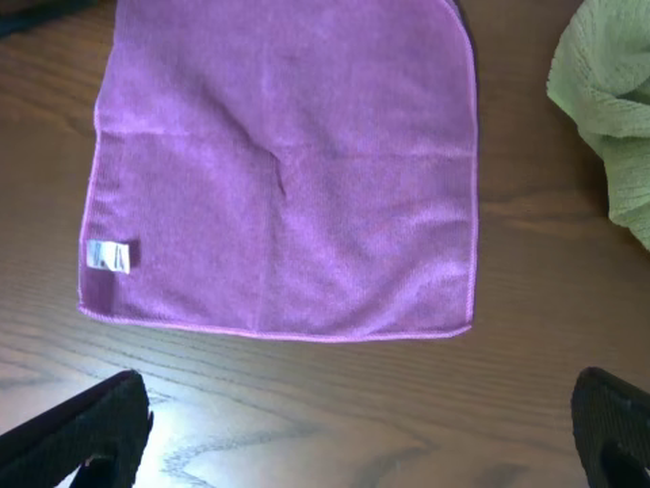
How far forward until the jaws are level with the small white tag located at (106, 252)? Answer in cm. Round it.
22 cm.
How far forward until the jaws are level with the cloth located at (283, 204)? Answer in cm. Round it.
24 cm.
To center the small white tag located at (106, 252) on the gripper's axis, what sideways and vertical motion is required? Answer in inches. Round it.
Left 7 in / down 3 in.
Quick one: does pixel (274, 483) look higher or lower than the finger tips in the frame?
Lower.
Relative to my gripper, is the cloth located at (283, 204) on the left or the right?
Left.
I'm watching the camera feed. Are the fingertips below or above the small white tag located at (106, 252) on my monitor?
Below.
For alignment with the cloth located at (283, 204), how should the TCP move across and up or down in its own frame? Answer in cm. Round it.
Left 5 cm / down 4 cm.
